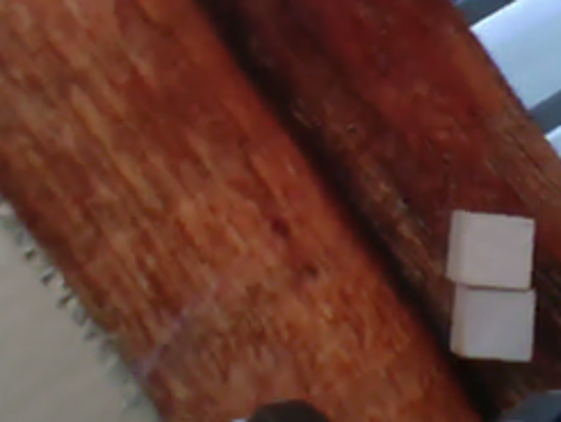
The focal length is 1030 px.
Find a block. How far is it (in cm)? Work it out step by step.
Location: (491, 238)
Edges: (451, 247), (532, 254)
Apparent span = sqrt((532 - 451)**2 + (254 - 247)**2) = 81 px
Actual span ~ 2.3 cm
Depth = focal length * actual span / apparent span = 1030 * 2.3 / 81 = 29.2 cm
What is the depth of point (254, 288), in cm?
29.1
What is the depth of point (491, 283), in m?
0.281
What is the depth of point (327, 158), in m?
0.296
